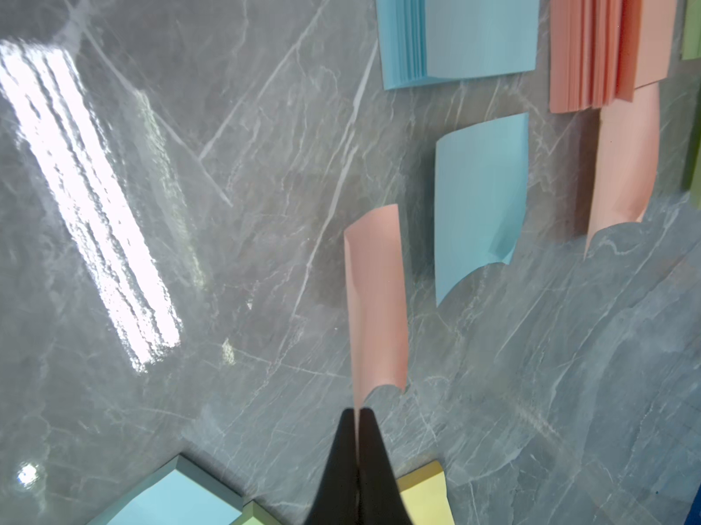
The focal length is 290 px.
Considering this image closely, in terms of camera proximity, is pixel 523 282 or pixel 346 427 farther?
pixel 523 282

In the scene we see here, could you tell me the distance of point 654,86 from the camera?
16.4 centimetres

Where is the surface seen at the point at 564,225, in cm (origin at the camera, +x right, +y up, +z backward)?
(13.7, 2.3, -18.5)

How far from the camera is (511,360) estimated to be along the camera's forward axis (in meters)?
0.212

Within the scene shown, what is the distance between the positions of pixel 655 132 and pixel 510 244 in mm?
110

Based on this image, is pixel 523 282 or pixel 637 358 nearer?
pixel 523 282

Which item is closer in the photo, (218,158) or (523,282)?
(218,158)

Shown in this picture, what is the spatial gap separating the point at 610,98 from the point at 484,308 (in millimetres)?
119

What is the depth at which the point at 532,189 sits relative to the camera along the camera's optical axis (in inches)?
6.66

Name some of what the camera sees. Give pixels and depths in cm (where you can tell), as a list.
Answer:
- curled blue page (479, 200): 15.9 cm
- loose pink page (377, 299)

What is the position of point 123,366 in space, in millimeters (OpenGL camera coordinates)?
(-104, -44, -139)

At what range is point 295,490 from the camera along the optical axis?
192 mm

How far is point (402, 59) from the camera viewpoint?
0.372 ft

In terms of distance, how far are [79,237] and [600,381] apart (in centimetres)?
36.8

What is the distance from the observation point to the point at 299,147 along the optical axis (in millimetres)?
129

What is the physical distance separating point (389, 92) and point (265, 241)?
85 millimetres

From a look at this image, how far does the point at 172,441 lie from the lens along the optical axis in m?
0.158

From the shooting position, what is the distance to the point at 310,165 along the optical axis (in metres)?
0.133
